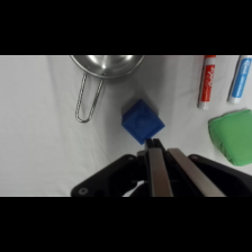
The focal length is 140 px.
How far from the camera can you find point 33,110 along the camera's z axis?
28.2 cm

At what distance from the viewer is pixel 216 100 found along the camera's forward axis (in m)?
0.282

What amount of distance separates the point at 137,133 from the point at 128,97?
0.079 m

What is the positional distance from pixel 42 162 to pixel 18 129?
0.293 ft

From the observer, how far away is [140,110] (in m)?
0.238

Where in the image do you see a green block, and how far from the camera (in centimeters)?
(232, 136), 27.2 centimeters

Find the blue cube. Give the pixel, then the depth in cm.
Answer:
(143,119), 24.2 cm

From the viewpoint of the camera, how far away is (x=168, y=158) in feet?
0.359

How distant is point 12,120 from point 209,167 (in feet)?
1.175

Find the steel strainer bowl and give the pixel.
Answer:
(107, 63)

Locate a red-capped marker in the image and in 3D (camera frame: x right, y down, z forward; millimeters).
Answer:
(207, 81), at (153, -88, 257)

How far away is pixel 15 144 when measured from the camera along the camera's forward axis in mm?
306

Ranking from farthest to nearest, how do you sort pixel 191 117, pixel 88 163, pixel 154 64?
1. pixel 88 163
2. pixel 191 117
3. pixel 154 64

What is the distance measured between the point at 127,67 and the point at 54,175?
0.305 meters

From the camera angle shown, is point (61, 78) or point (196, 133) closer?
point (61, 78)

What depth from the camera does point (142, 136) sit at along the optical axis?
0.822ft

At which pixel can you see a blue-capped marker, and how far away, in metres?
[241,79], 0.256 metres

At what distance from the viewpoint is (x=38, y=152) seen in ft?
1.028

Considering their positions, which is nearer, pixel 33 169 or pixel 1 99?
pixel 1 99

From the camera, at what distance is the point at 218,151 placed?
12.63 inches

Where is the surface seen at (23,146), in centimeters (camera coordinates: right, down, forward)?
(-23.2, 4.3, 30.8)

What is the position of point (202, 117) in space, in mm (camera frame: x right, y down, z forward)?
(163, -22, 294)
